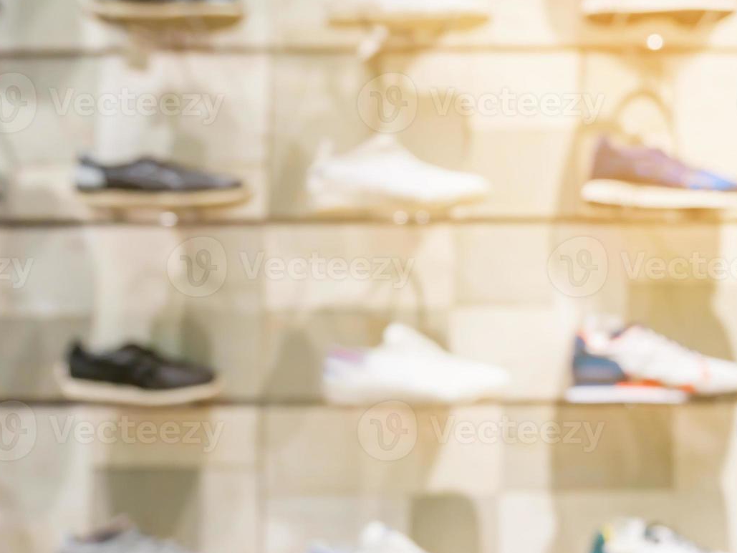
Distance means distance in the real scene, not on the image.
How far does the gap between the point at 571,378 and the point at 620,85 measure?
3.16ft

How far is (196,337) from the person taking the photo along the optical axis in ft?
8.49

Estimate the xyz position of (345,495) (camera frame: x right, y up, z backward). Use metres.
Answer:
(-0.07, -0.68, -2.54)

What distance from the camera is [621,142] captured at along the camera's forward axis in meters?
2.59

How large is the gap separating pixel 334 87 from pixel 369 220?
1.43ft

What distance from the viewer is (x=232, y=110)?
8.61 ft

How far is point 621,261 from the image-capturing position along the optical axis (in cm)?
257

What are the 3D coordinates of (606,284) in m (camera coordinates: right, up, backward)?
(0.75, -0.02, -2.57)

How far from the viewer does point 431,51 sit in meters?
2.60

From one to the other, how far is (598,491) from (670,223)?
2.85 feet

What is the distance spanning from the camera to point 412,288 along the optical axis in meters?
2.57

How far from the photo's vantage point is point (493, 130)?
8.49ft

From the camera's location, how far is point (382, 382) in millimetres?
2288

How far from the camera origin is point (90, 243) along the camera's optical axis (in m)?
2.62

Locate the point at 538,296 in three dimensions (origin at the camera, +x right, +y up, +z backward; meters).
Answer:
(0.53, -0.06, -2.56)

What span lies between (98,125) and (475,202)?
1230 mm

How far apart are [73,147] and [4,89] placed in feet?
0.97

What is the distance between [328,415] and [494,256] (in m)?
0.72
